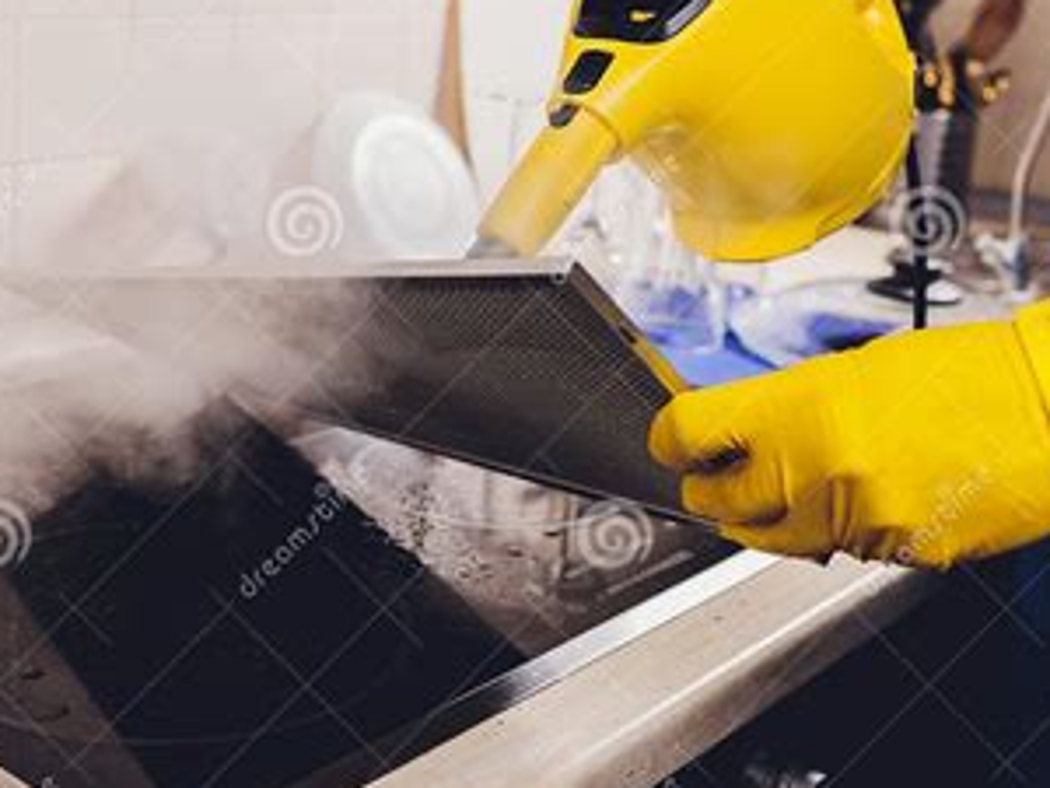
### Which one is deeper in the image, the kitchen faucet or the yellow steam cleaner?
the kitchen faucet

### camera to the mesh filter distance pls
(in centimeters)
116.9 cm

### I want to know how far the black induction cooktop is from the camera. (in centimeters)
120.4 cm

